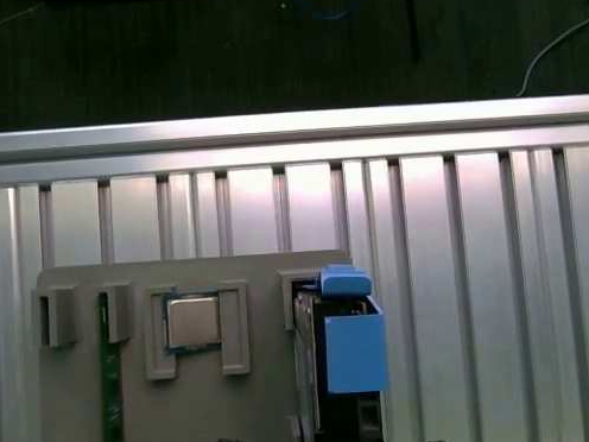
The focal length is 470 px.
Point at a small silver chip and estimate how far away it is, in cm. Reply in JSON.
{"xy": [192, 316], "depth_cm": 29.7}
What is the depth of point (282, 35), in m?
1.163
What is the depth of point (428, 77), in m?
1.167
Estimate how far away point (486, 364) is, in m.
0.321
